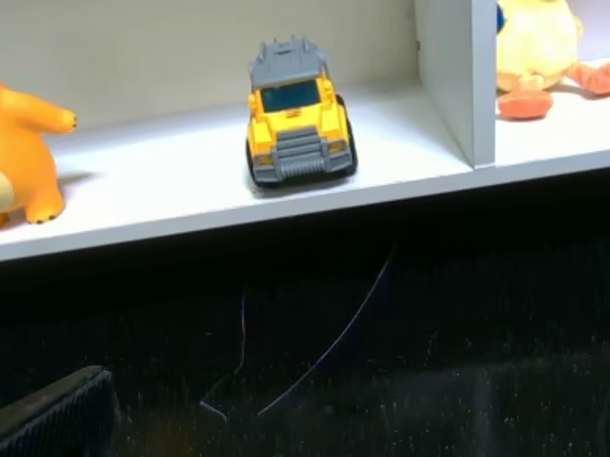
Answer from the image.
- the spot at pixel <3, 29> depth value: 43.6 centimeters
- depth reading for the spot at pixel <0, 62>: 45.0 centimeters
- depth at the spot at pixel <27, 47>: 44.4 centimeters
- depth margin the spot at pixel <426, 142> over the spot at pixel <47, 454>: 25.4 centimeters
- 3D dist the spot at pixel <27, 47> to the spot at pixel <134, 186>: 19.4 centimeters
- distance camera to the spot at pixel <134, 186>: 35.1 centimeters
